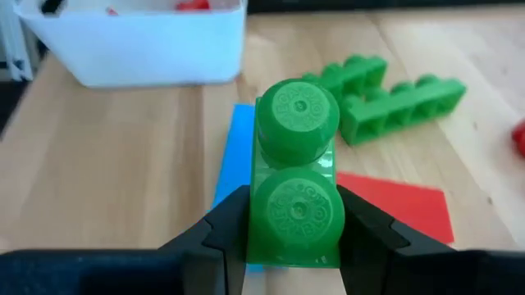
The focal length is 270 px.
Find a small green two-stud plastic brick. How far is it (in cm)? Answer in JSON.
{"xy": [296, 197], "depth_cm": 7.4}
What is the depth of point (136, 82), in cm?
27.6
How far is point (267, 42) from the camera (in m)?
0.338
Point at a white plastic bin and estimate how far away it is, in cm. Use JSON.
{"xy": [131, 37], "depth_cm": 23.1}
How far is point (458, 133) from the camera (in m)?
0.262
